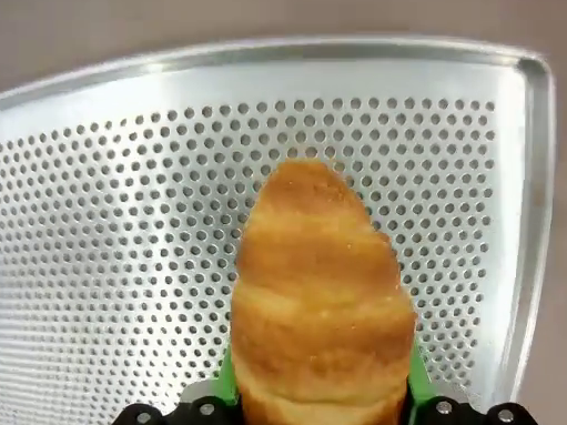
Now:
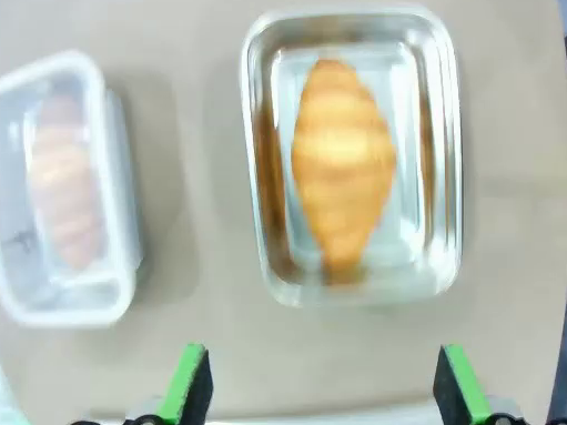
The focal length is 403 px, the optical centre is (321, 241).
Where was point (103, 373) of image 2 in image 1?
out of view
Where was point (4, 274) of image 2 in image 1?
out of view
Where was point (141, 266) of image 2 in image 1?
out of view
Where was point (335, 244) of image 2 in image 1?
out of view
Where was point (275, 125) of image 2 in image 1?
out of view
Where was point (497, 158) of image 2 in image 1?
out of view
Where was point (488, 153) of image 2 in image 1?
out of view
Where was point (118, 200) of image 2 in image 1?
out of view
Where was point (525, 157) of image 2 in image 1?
out of view
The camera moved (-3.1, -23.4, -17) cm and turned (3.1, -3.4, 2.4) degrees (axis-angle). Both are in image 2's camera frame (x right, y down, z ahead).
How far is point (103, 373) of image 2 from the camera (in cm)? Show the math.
Match in image 1: out of view, so can't triangulate
Depth: about 33.2 cm
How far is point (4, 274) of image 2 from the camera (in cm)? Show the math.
Match in image 1: out of view, so can't triangulate
Depth: about 24.7 cm
